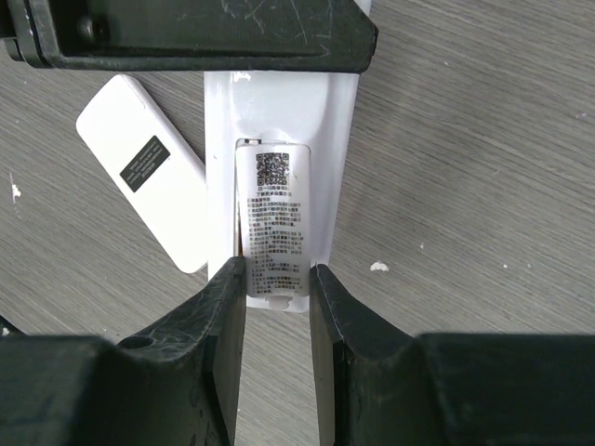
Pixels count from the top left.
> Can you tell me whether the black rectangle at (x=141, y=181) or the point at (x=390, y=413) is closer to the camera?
The point at (x=390, y=413)
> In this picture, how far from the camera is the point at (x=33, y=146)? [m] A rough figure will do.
~0.30 m
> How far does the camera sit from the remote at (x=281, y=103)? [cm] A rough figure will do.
~13 cm
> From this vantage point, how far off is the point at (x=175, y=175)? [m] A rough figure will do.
~0.25 m
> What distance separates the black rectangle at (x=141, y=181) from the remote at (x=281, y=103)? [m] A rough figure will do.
~0.16 m
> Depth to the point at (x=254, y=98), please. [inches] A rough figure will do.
~5 in
